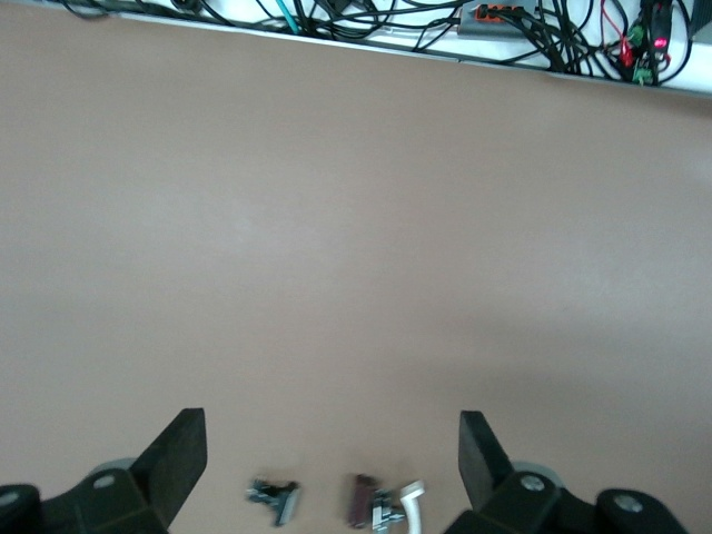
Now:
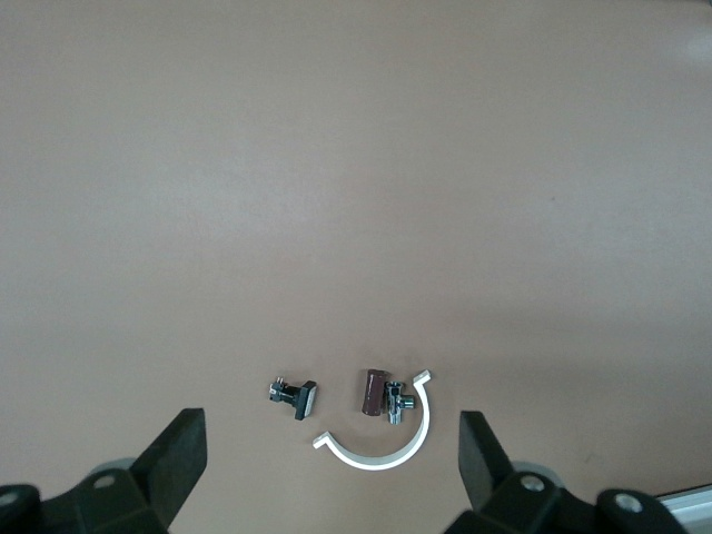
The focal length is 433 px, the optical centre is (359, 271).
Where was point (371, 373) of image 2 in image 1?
[358, 481]
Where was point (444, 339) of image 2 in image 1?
[440, 448]
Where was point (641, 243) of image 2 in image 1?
[656, 362]
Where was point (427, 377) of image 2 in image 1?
[419, 491]
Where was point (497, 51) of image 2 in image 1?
[517, 150]
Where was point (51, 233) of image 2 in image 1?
[30, 298]
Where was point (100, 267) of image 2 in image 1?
[78, 339]
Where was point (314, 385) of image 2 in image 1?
[296, 487]
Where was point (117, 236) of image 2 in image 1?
[100, 308]
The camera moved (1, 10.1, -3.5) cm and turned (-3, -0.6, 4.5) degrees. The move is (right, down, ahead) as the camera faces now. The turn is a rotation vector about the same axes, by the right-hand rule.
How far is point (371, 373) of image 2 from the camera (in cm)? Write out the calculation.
Match in image 1: (358, 481)
Lens distortion: small
Without the rotation = (358, 481) rotated by (3, 0.6, -4.5) degrees = (378, 453)
Disparity in y = 453 − 373 = 80 px
Pixels from centre = 453 − 271 = 182 px
Depth = (focal length × move down − pixels from centre × move ahead) / disparity = (433 × 10.1 − 182 × (-3.5)) / 80 = (4373.3 − (-637)) / 80 = 5010.3 / 80 = 62.6 cm
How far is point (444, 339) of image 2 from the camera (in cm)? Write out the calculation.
Match in image 1: (440, 448)
Lens distortion: small
Without the rotation = (440, 448) rotated by (3, 0.6, -4.5) degrees = (456, 416)
Disparity in y = 416 − 339 = 77 px
Pixels from centre = 416 − 271 = 145 px
Depth = (focal length × move down − pixels from centre × move ahead) / disparity = (433 × 10.1 − 145 × (-3.5)) / 77 = (4373.3 − (-507.5)) / 77 = 4880.8 / 77 = 63.4 cm
